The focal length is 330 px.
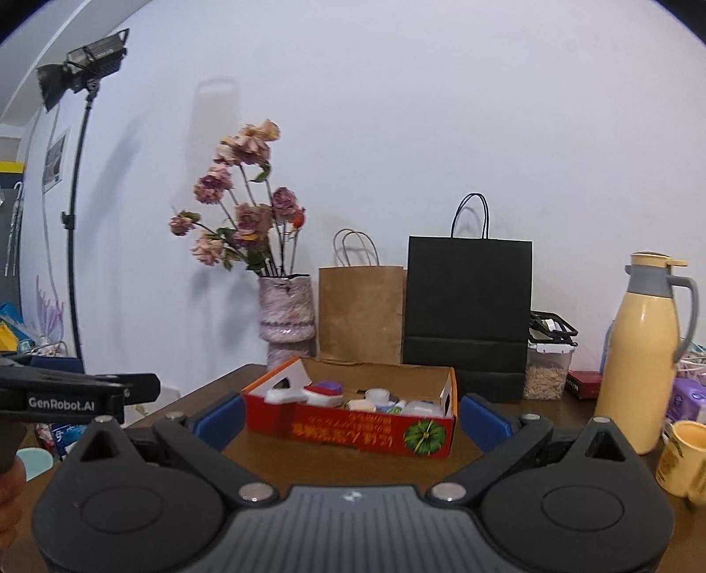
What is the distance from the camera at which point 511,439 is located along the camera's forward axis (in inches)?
2.93

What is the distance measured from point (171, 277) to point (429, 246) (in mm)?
808

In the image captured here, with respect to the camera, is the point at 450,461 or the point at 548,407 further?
the point at 548,407

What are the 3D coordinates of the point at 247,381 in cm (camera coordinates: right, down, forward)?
(-25.0, 14.6, 72.9)

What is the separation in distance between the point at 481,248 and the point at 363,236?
28.4 centimetres

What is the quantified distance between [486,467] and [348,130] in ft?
2.71

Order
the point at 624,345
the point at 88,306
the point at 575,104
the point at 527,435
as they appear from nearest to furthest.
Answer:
the point at 527,435, the point at 624,345, the point at 575,104, the point at 88,306

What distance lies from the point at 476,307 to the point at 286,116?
0.69 metres

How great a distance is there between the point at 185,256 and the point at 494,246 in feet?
2.85

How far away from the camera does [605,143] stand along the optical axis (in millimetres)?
542

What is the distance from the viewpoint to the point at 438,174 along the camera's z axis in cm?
68.2

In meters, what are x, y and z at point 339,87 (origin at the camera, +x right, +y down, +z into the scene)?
(-0.039, -0.604, 0.702)

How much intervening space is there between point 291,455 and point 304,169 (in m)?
0.66

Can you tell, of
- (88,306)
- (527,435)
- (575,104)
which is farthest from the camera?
(88,306)

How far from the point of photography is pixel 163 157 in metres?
0.89

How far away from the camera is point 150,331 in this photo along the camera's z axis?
1.01 metres

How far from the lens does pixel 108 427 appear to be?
0.07m

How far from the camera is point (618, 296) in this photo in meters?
0.60

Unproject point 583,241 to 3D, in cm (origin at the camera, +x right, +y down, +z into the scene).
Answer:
(53.0, -17.8, 61.1)

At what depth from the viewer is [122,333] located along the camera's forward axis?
1.07 metres

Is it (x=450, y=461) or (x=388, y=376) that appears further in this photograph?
(x=388, y=376)

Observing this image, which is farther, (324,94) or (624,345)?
(324,94)

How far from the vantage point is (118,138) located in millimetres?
952
